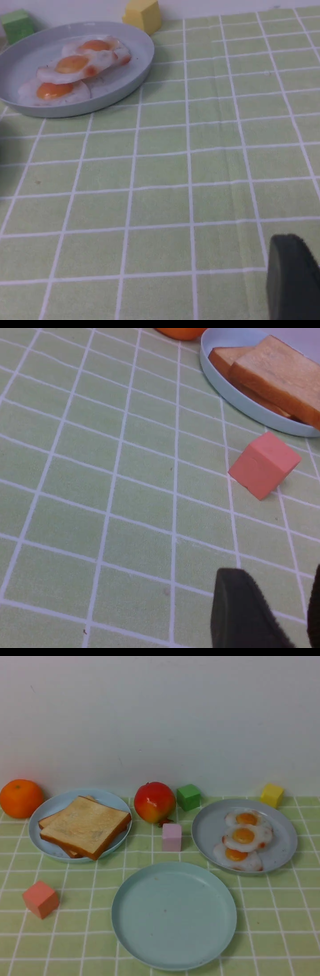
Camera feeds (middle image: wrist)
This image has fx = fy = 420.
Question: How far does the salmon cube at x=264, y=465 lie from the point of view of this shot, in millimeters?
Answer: The salmon cube at x=264, y=465 has a depth from the camera of 330 millimeters.

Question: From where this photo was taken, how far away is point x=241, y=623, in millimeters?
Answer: Looking through the camera, point x=241, y=623 is about 92 millimeters away.

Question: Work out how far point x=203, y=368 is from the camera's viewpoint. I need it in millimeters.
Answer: Point x=203, y=368 sits 445 millimeters from the camera.

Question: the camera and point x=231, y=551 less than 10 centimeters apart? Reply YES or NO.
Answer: NO

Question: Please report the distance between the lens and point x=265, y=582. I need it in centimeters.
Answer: The camera sees point x=265, y=582 at a depth of 28.7 centimeters.

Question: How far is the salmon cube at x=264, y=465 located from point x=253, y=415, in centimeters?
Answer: Measured in 3D, the distance from the salmon cube at x=264, y=465 to point x=253, y=415 is 10.8 centimeters.

